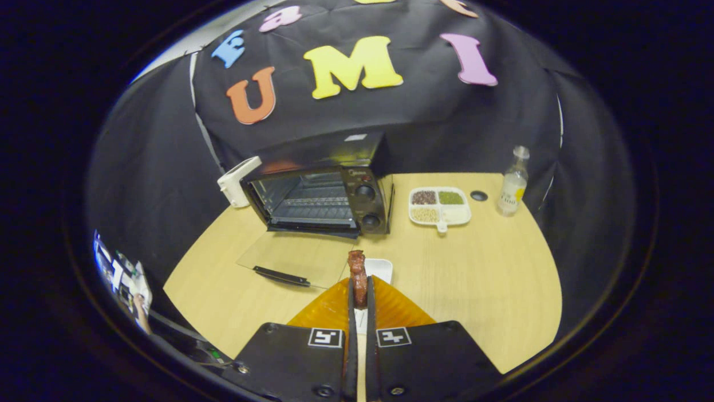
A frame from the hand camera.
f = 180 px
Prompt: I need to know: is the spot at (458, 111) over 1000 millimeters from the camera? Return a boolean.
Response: false

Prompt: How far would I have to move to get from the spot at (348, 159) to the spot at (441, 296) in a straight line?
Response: approx. 324 millimeters

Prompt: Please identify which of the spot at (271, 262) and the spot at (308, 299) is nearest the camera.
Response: the spot at (308, 299)

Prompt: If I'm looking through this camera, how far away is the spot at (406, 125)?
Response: approx. 609 millimeters

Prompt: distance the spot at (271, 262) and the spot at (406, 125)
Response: approx. 661 millimeters

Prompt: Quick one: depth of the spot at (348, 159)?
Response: approx. 328 millimeters

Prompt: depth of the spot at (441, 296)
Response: approx. 247 millimeters

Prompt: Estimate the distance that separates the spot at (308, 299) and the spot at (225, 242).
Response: approx. 416 millimeters

